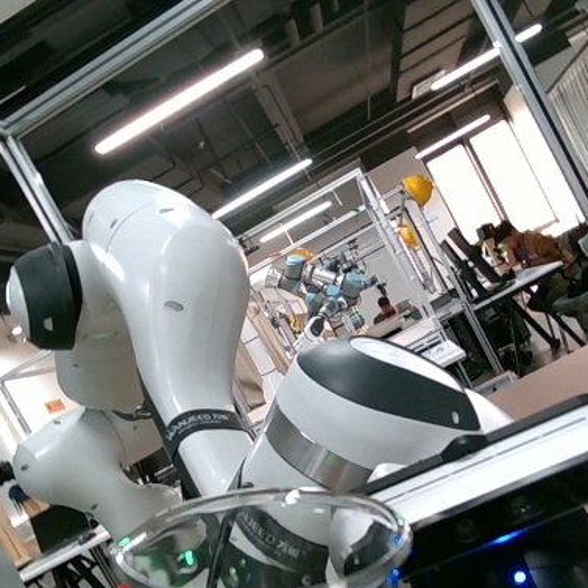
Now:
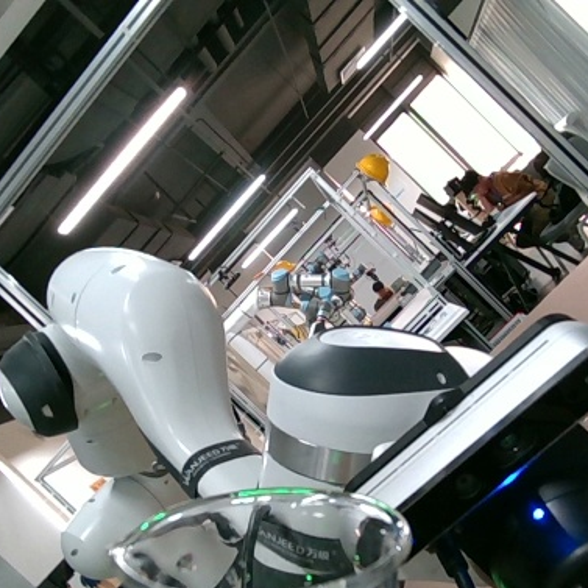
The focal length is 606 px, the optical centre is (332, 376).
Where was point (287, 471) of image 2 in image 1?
[279, 459]
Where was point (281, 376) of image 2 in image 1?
[302, 366]
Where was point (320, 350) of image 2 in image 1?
[348, 353]
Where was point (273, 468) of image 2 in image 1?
[264, 451]
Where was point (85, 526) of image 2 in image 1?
[42, 445]
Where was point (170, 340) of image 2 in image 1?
[196, 295]
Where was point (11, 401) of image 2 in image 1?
[16, 303]
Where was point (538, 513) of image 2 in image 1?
[520, 577]
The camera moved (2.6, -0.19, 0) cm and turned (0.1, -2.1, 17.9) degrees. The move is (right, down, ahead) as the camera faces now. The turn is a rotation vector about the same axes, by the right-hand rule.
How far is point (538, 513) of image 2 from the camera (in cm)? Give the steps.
Match in image 1: (520, 577)
Lens distortion: small
Corrected for the turn = (520, 577) rotated by (-0.1, 2.1, -17.9) degrees = (598, 509)
Parallax in x = 598 - 538 = 60 px
Pixels from centre = 598 - 332 = 266 px
Depth = (focal length * move right - pixels from centre * move ahead) / parallax = (606 * 2.6 - 266 * 0) / 60 = (1575.6 - 0) / 60 = 1575.6 / 60 = 26.3 cm
